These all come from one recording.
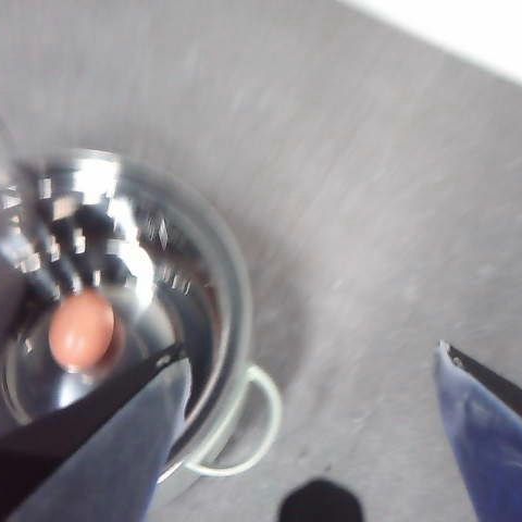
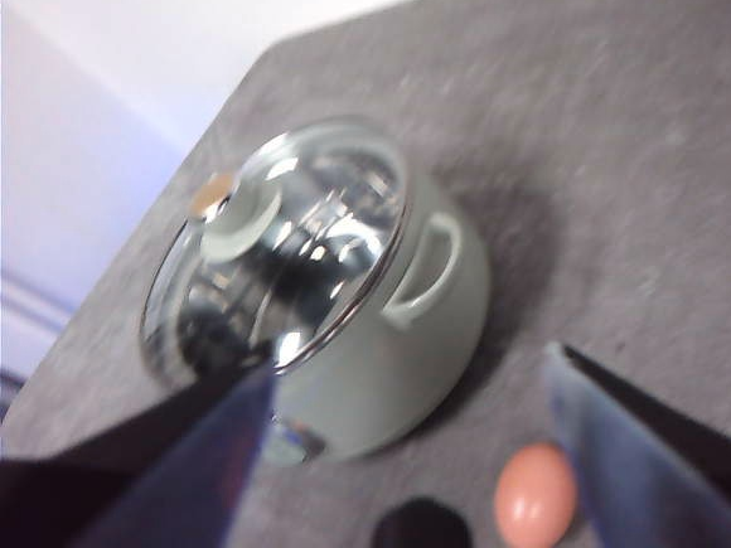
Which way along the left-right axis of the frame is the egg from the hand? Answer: right
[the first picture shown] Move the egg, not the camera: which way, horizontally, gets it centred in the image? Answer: right
